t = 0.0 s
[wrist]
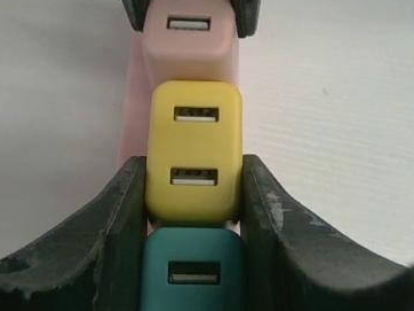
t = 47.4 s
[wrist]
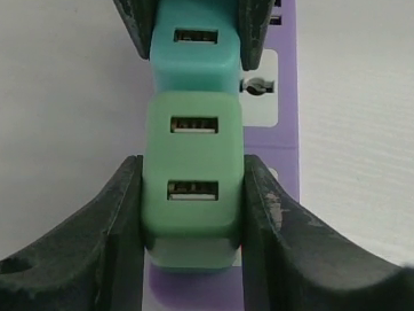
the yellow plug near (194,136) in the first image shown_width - 1 inch
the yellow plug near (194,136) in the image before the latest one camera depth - 5 inches
